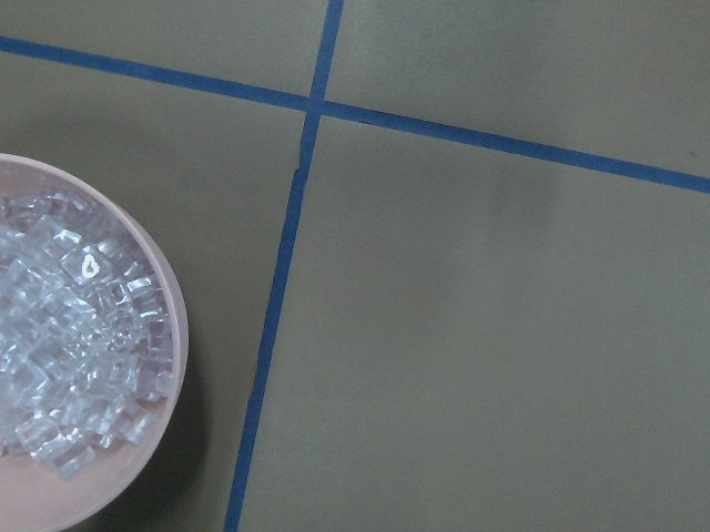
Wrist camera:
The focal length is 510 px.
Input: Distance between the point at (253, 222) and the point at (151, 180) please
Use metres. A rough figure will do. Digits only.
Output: 0.08
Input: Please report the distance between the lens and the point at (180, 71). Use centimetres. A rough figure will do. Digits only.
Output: 35
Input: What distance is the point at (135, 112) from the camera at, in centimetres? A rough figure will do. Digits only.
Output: 35
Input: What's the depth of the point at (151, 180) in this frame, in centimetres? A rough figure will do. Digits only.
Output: 35
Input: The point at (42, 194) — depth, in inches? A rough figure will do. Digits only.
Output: 12
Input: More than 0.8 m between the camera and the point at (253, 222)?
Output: No
